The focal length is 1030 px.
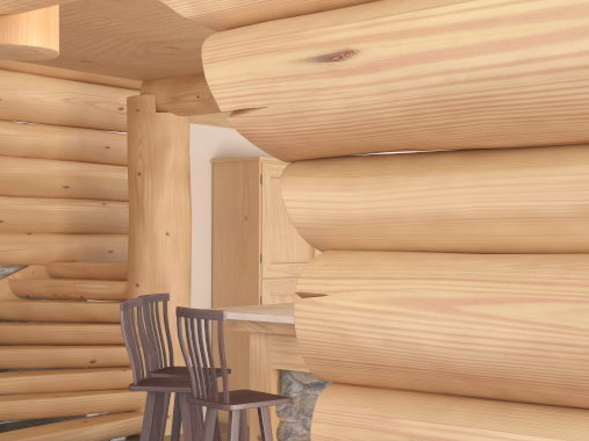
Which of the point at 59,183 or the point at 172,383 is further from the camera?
the point at 59,183

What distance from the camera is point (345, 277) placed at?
337cm

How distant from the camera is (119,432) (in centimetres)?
830

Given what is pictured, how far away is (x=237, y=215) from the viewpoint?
9275mm

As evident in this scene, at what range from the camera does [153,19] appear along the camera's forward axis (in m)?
6.40

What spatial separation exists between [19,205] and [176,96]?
1861mm

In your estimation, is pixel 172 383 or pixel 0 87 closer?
pixel 172 383

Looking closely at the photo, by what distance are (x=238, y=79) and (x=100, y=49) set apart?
4062mm

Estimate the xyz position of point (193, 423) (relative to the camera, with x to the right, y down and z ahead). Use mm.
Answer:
(-581, 1164, 5885)

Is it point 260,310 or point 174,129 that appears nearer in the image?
point 260,310

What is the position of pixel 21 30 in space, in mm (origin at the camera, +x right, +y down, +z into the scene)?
(-1369, -952, 5134)

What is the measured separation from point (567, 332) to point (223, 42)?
1.64m

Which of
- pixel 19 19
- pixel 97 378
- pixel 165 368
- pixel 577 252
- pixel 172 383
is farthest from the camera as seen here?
pixel 97 378

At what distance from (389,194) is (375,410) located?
700 mm

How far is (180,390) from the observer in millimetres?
5604

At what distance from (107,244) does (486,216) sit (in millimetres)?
7298

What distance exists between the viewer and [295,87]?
136 inches

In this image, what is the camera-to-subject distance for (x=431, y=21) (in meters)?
3.15

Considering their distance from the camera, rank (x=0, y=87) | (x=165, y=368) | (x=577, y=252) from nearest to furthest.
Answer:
(x=577, y=252)
(x=165, y=368)
(x=0, y=87)

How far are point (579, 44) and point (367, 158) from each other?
0.93 meters

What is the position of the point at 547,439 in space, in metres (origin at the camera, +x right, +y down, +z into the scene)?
(0.72, 0.62, 2.94)

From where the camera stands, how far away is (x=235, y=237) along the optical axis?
30.5ft

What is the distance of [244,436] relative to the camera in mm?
5421
